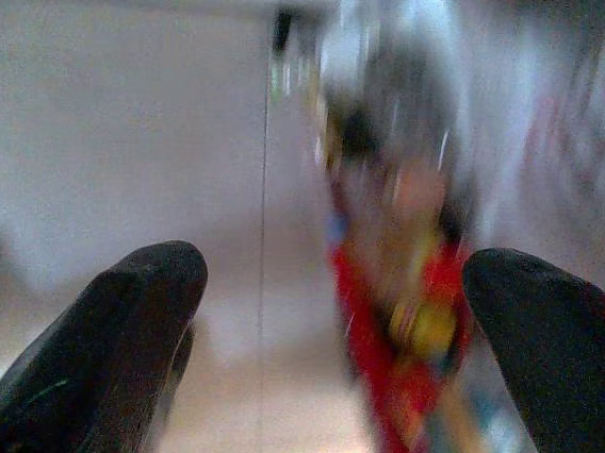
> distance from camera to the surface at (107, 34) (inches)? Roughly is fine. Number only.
23
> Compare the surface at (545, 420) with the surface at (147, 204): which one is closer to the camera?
surface at (545, 420)
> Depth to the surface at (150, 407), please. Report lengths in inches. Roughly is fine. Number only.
3
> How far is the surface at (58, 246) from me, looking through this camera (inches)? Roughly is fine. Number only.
24
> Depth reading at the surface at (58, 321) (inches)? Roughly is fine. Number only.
3
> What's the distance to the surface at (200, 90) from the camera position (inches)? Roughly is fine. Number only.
24
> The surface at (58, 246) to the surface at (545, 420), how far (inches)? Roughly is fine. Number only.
26
